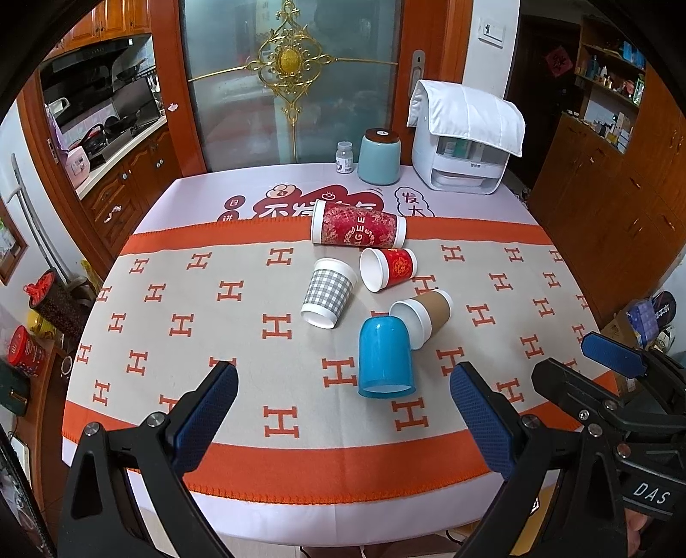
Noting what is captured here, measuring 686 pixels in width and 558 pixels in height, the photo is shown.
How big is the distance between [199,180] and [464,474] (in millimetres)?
955

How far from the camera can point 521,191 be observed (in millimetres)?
2102

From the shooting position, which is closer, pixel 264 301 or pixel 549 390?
pixel 549 390

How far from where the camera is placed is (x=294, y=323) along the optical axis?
0.402 metres

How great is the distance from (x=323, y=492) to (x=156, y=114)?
8.543 ft

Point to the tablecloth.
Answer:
(172,309)

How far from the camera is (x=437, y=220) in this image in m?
0.571

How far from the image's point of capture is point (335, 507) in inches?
9.58

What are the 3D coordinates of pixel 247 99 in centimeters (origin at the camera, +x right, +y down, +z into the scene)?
(-27.2, -55.3, 58.2)

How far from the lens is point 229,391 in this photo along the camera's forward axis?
10.2 cm

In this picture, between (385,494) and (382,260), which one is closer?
(385,494)

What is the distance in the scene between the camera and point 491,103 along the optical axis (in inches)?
18.00

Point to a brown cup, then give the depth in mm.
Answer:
(425, 316), 339 mm

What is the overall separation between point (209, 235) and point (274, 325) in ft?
0.934

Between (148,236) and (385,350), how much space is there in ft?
2.044

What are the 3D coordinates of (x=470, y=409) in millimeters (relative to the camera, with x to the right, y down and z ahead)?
(50, 45, 85)

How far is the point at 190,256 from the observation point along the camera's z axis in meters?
0.485

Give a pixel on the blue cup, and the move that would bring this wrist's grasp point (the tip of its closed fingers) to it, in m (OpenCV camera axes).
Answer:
(386, 359), offset (0.055, 0.048, 0.181)

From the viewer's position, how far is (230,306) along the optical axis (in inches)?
16.40

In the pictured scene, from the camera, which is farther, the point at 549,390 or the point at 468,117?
the point at 468,117
